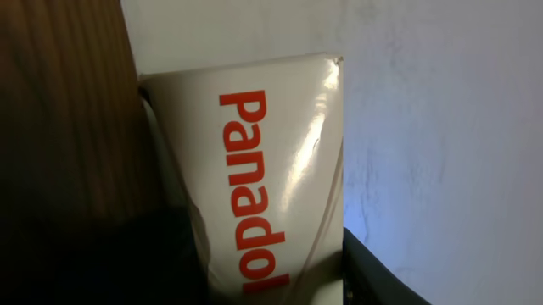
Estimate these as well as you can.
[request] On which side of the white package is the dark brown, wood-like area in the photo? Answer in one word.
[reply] Left
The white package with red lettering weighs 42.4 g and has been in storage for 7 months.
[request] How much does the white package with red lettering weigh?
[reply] The white package weighs 42.4 g.
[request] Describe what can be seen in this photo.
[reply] A shiny white package with the word Panadol in large red letters is held near dark gripper fingers at the bottom of the view. Behind it are a pale, greyish surface and a dark brown, wood-like area. The lighting is dim, with a bright reflection on the package.
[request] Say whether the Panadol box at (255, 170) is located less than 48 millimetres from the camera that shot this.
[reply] no
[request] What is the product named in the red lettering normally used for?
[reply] Relieving pain and fever
